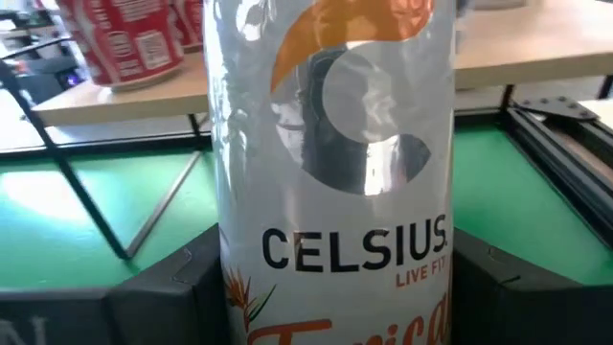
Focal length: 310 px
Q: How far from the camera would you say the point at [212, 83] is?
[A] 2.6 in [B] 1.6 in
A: A
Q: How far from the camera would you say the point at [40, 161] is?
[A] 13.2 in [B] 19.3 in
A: B
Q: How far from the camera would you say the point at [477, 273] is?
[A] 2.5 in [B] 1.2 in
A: A
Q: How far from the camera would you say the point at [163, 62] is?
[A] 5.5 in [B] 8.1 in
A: B
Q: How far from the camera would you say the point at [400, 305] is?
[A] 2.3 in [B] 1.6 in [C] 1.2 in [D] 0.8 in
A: A
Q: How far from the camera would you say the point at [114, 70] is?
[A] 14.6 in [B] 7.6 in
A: B
